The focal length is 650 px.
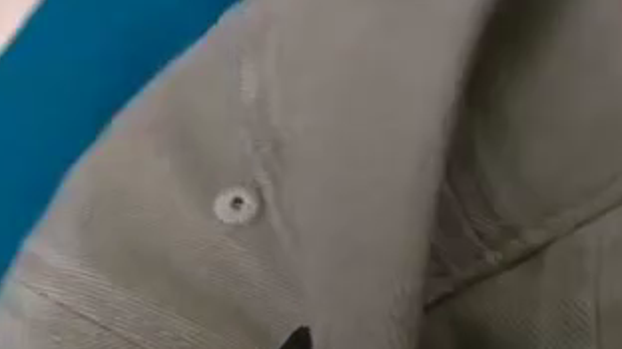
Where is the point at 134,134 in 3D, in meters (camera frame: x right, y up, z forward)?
(-0.037, 0.008, 0.133)

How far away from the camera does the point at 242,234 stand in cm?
12.0

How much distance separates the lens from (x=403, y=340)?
8.4 centimetres

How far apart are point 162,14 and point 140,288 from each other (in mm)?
137

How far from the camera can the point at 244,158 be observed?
0.411 feet

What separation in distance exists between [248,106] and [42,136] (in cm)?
13.5

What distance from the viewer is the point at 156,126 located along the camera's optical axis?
133 millimetres

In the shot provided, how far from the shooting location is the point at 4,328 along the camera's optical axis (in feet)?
0.40

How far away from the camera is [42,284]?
12.3cm

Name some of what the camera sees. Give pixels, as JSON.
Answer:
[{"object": "crumpled tan cloth hat", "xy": [433, 264]}]

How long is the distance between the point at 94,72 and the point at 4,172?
1.92 inches

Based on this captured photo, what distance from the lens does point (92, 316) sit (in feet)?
0.39

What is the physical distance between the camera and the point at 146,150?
5.16 inches

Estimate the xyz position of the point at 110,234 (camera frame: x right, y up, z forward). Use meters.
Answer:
(-0.040, -0.012, 0.126)
